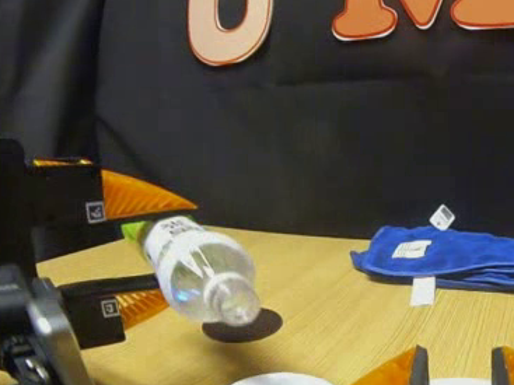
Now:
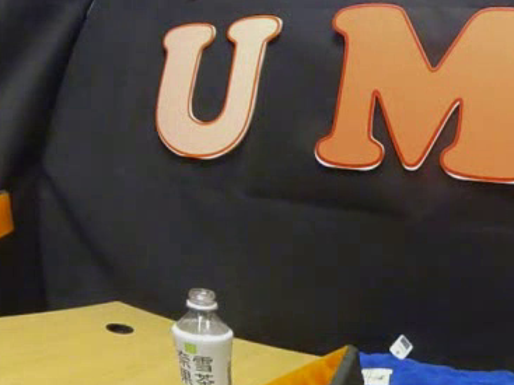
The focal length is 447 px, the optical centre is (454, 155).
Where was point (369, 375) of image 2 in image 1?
[406, 249]
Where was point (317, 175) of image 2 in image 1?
[339, 52]
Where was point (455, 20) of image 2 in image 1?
out of view
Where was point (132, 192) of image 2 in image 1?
[177, 111]
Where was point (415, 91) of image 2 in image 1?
out of view
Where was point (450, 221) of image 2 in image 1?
[473, 74]
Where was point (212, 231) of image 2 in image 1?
[253, 129]
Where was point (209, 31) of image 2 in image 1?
out of view
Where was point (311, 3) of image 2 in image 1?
out of view
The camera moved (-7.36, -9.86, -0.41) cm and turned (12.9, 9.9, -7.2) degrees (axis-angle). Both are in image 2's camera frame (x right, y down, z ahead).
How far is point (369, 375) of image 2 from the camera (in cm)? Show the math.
Match in image 1: (406, 249)
Lens distortion: too large to triangulate
Depth by eye ≈ 60.1 cm
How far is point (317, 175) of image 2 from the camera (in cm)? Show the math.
Match in image 1: (339, 52)
Lens distortion: too large to triangulate
Depth by eye ≈ 70.3 cm
